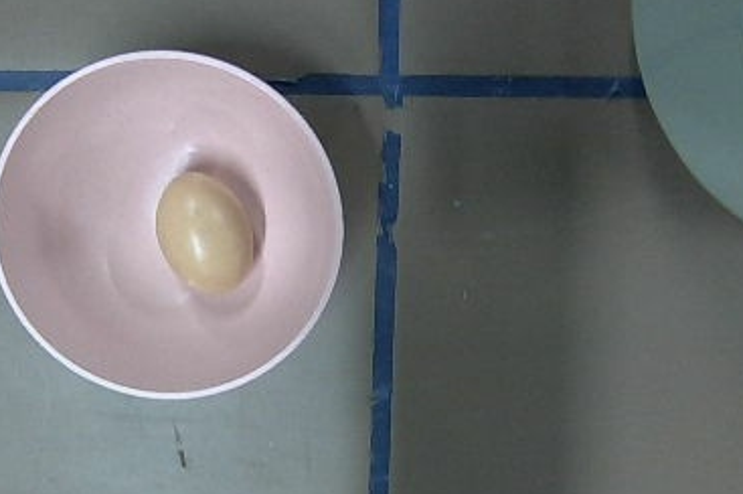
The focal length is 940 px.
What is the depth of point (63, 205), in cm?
43.8
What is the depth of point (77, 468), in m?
0.49
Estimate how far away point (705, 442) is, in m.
0.47
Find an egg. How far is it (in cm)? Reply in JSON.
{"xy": [201, 219], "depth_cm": 42.3}
